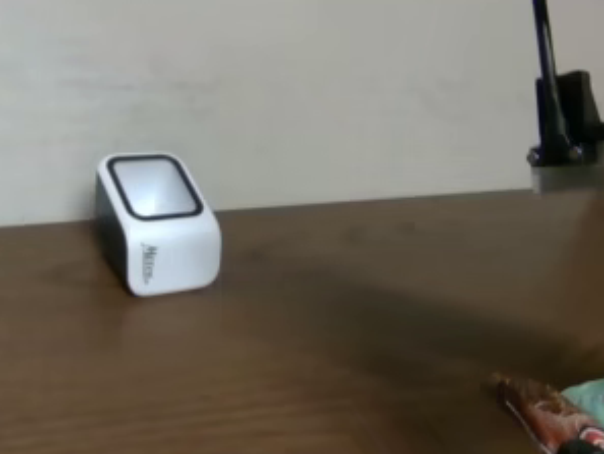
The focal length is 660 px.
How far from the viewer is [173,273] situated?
1.847 ft

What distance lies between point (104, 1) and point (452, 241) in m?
0.467

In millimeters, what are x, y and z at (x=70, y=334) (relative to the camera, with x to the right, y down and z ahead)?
(-179, 83, 491)

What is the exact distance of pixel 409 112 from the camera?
845mm

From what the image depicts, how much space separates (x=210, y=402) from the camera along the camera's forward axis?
456 millimetres

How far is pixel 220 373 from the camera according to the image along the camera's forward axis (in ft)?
1.597

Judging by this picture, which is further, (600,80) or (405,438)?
(600,80)

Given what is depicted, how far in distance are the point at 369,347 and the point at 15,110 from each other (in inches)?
14.97

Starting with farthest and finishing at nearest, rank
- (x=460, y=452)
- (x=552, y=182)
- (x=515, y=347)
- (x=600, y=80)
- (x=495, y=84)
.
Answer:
(x=600, y=80) > (x=495, y=84) > (x=515, y=347) > (x=460, y=452) > (x=552, y=182)

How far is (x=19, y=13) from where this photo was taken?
1.808 ft

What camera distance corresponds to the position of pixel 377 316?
0.611 m

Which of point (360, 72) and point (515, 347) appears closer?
point (515, 347)

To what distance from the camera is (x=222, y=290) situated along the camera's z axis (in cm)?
59.8

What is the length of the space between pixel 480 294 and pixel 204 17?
0.391 m

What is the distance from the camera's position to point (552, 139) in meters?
0.307

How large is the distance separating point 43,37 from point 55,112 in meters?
0.070

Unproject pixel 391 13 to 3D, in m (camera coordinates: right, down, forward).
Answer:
(0.098, -0.240, 0.764)

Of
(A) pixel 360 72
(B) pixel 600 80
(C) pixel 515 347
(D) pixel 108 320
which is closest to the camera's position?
(D) pixel 108 320

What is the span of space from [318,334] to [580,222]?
53.1cm

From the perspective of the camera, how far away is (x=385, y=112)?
0.824 metres

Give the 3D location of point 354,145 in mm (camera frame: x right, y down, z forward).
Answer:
(62, -99, 821)

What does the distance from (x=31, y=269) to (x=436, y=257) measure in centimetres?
43.1

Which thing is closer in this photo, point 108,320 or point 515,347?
point 108,320
